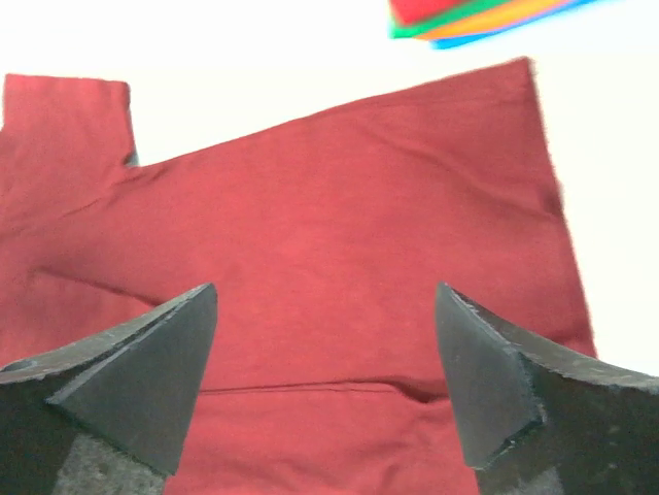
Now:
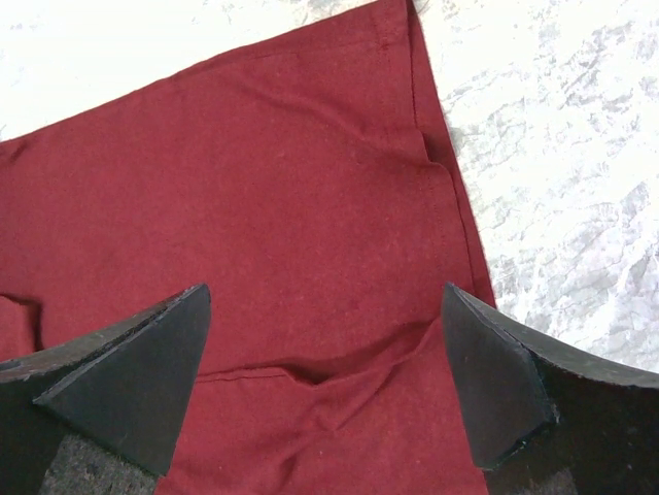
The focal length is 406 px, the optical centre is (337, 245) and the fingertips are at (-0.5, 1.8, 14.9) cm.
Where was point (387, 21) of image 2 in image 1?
[506, 82]
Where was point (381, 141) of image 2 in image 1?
[495, 189]
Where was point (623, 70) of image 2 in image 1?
out of view
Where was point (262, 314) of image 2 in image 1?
[372, 334]
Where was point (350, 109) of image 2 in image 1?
[468, 159]
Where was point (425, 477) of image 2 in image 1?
out of view
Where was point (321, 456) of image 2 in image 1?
[421, 467]
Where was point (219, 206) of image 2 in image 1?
[338, 235]
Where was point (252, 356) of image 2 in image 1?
[361, 371]
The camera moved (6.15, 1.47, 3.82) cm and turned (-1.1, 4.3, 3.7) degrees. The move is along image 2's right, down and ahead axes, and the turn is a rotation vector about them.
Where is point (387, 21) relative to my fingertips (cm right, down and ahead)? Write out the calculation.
Match in image 1: (506, 82)
Lens distortion: small
With the camera's turn undone = (506, 82) rotated by (1.1, -4.3, -3.7) degrees = (462, 68)
Parallax in x = 462 - 387 = 75 px
Pixels from centre = 462 - 337 = 125 px
Depth = (focal length · move right - pixels from centre · move ahead) / parallax = (406 · 6.15 - 125 · 3.82) / 75 = (2496.9 - 477.5) / 75 = 2019.4 / 75 = 26.9 cm
Right of the camera ≈ 3.3 cm
Down from the camera ≈ -15.0 cm
From the fingertips = (right, down, depth) - fingertips = (3.3, -15.0, 26.9) - (-0.5, 1.8, 14.9) = (3.8, -16.8, 12.0) cm
If I closed now, would that point be between the fingertips? no
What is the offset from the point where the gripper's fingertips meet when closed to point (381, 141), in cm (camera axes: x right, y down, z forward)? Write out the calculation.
Match in image 1: (495, 189)
Lens distortion: small
With the camera's turn undone = (495, 189) rotated by (1.1, -4.3, -3.7) degrees = (457, 174)
Parallax in x = 457 - 381 = 76 px
Pixels from centre = 457 - 337 = 120 px
Depth = (focal length · move right - pixels from centre · move ahead) / parallax = (406 · 6.15 - 120 · 3.82) / 76 = (2496.9 - 458.4) / 76 = 2038.5 / 76 = 26.8 cm
Right of the camera = (x - centre x) · depth / focal length = (381 - 337) · 26.8 / 406 = 2.9 cm
Down from the camera = (y - centre y) · depth / focal length = (141 - 245) · 26.8 / 406 = -6.9 cm
From the fingertips = (right, down, depth) - fingertips = (2.9, -6.9, 26.8) - (-0.5, 1.8, 14.9) = (3.4, -8.7, 11.9) cm
If I closed now, would that point be between the fingertips? no
